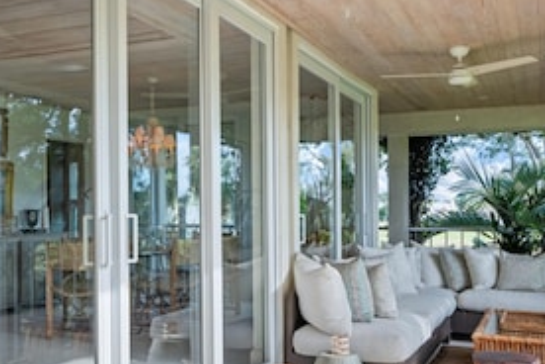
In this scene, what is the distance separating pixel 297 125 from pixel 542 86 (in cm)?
350

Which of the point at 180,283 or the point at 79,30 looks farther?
the point at 180,283

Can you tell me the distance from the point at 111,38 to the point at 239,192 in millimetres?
1535

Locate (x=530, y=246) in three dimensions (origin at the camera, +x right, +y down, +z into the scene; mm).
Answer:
(3032, 777, 8060)

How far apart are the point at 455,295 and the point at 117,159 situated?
4638mm

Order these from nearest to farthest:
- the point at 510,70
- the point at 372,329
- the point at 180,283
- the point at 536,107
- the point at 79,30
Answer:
the point at 79,30, the point at 180,283, the point at 372,329, the point at 510,70, the point at 536,107

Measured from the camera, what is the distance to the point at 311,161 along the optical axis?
18.0ft

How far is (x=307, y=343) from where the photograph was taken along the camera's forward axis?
4.47 metres

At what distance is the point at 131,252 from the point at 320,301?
1798 mm

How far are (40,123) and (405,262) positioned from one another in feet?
13.9

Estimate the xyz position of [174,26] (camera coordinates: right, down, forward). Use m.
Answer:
(-0.52, -0.81, 3.54)

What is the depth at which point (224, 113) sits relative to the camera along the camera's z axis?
3998 mm

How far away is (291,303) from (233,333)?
78cm

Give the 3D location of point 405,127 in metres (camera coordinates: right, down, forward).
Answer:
(1.69, -0.68, 8.74)

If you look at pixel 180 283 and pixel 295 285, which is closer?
pixel 180 283

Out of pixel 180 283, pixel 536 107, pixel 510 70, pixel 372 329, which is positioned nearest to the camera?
pixel 180 283

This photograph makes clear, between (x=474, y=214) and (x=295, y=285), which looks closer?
(x=295, y=285)

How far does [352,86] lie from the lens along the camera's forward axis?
6.66 metres

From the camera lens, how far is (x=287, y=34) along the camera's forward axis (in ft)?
16.1

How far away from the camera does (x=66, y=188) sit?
2741mm

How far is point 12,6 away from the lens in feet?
9.26

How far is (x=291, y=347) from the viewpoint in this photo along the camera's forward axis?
4.59 m

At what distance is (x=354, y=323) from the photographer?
4520 mm
